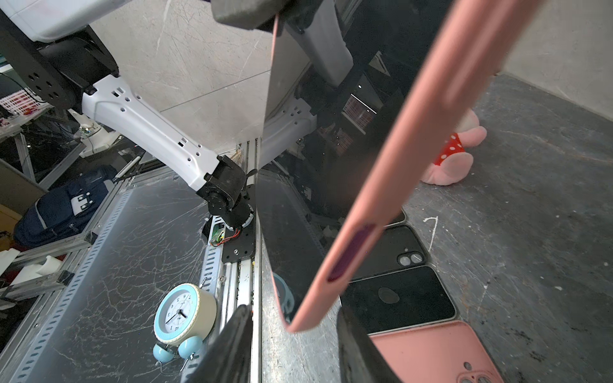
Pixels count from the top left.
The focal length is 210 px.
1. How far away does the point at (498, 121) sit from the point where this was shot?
0.479 m
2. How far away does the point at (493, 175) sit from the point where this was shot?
0.400 m
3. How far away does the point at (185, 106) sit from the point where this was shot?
0.638 m
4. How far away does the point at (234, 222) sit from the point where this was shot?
0.456 m
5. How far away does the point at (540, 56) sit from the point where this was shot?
0.518 m
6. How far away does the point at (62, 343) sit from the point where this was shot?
0.426 m
